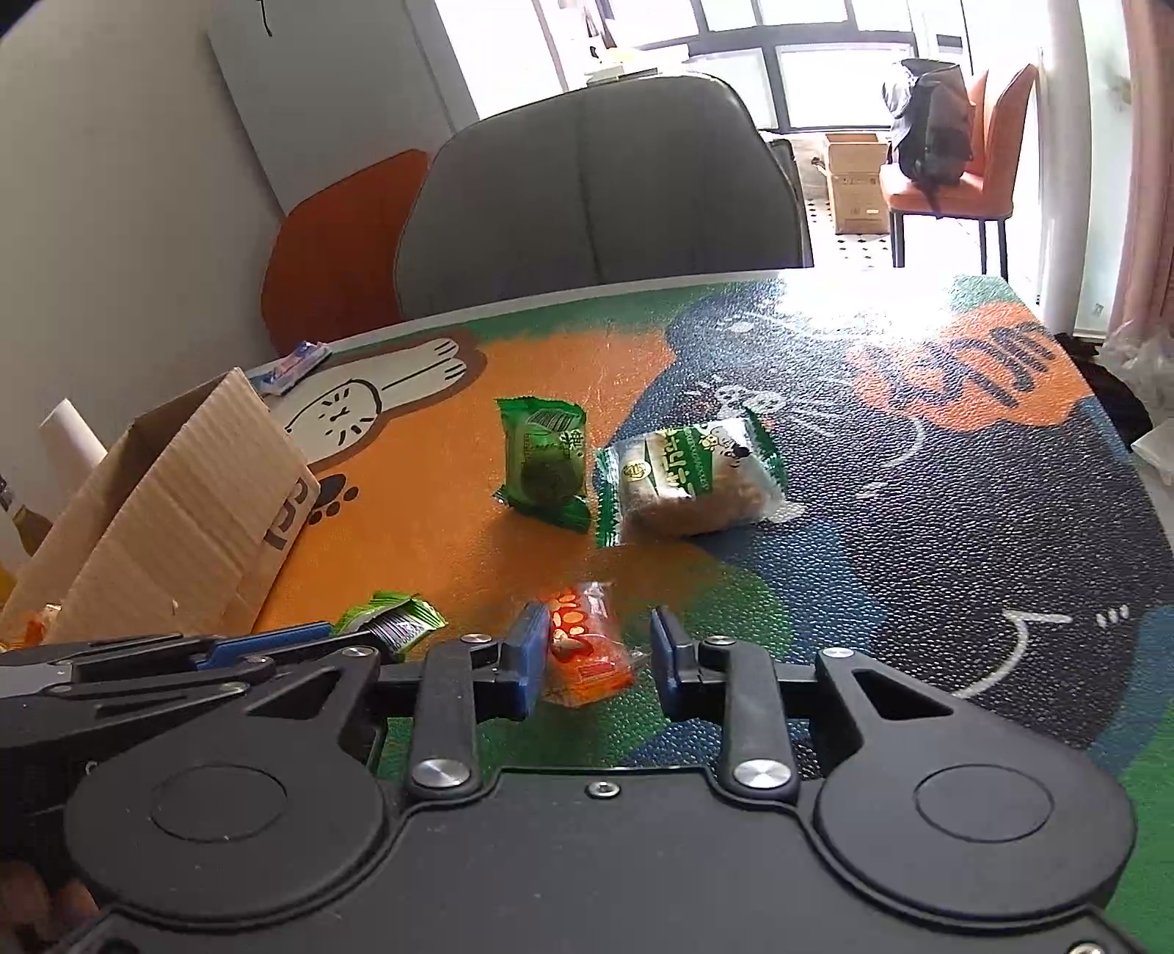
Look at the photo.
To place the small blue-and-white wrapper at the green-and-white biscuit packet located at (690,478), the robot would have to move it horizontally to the right in the image.
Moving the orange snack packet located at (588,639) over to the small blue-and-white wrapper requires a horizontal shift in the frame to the left.
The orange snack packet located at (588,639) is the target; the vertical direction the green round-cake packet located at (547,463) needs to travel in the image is down.
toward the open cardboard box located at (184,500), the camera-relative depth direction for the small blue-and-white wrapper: closer
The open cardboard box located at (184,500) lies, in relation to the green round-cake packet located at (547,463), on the left side of it in the image.
